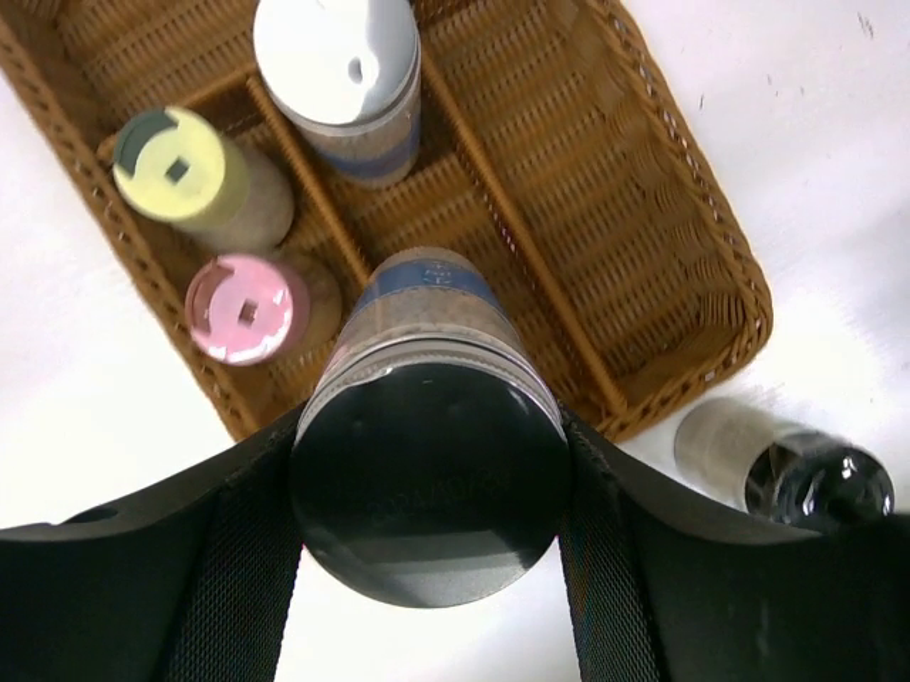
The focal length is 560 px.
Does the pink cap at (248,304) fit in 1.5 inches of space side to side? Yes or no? no
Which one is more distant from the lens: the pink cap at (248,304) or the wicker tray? the wicker tray
